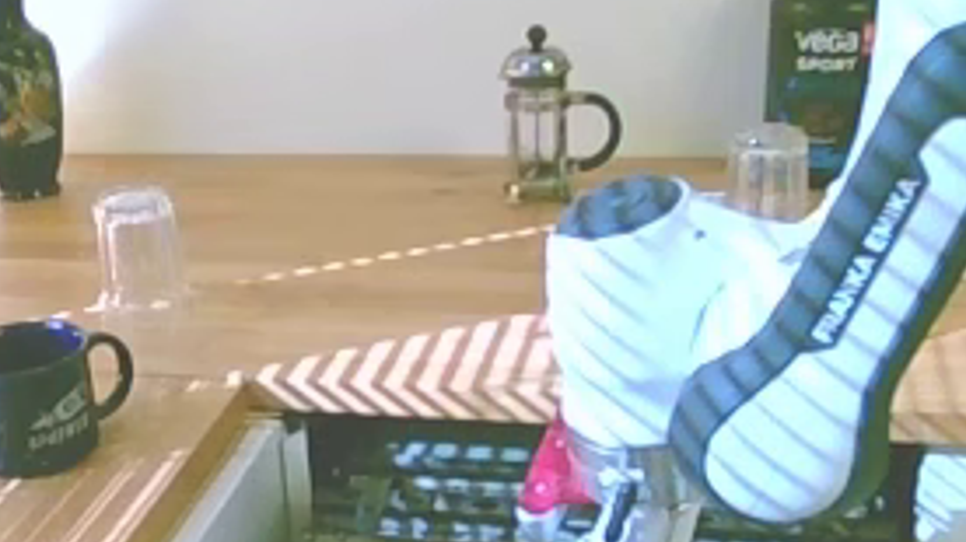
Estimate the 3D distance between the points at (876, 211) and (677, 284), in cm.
14.8
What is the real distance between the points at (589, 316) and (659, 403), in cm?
6.7
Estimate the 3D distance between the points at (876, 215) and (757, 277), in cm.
12.5
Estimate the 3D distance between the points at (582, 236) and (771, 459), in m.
0.16
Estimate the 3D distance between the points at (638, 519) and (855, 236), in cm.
24.8
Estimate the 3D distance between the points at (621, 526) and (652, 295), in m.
0.13
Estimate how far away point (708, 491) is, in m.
0.66
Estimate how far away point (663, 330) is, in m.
0.73
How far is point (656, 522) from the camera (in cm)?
78.5
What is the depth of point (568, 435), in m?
0.80
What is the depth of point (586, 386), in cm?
75.9
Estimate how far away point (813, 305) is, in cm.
60.8
